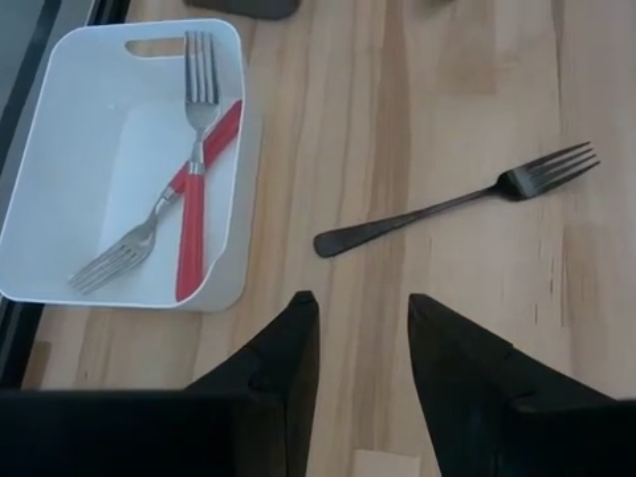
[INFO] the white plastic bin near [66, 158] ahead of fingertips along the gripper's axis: 21 centimeters
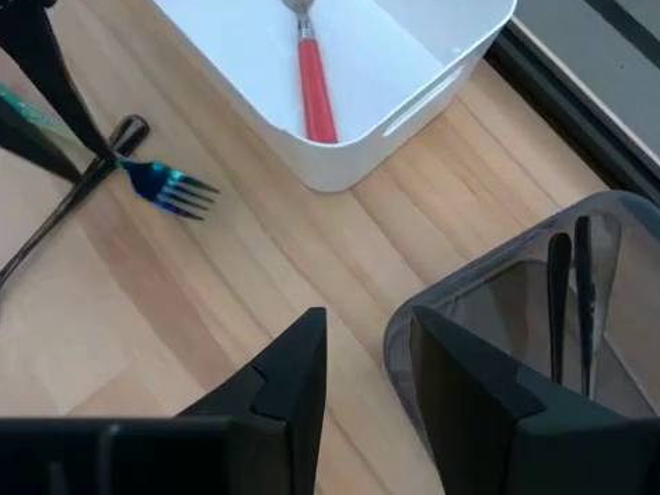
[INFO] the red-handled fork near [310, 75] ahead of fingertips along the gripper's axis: 21 centimeters
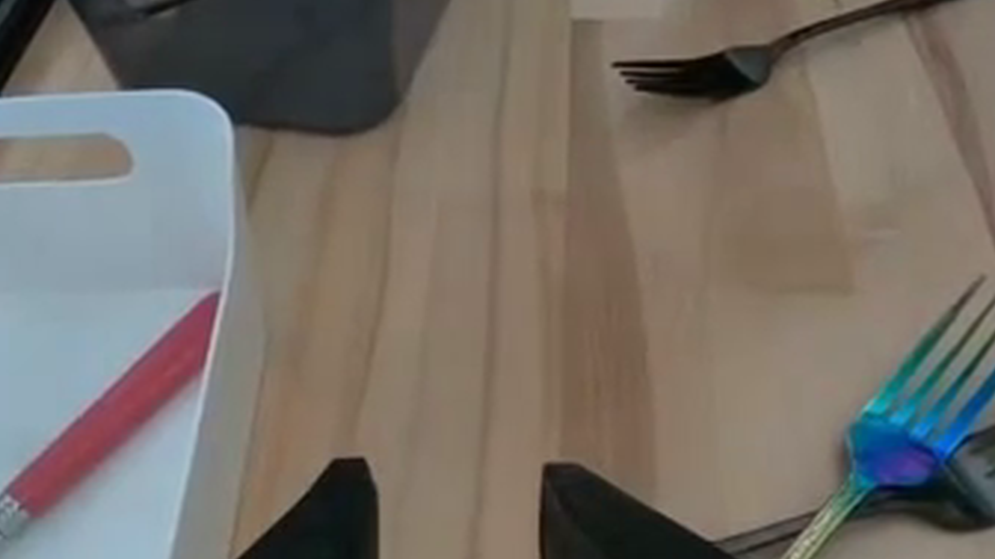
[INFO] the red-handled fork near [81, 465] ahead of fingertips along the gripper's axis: 16 centimeters
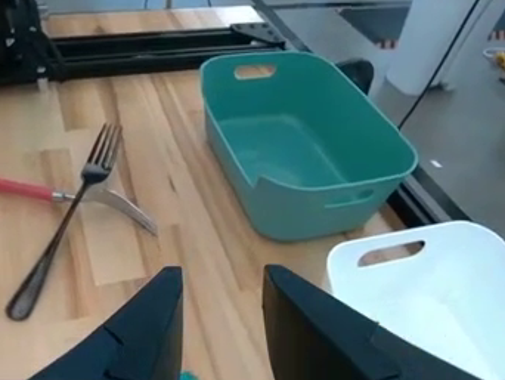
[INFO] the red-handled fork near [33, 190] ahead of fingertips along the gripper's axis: 31 centimeters
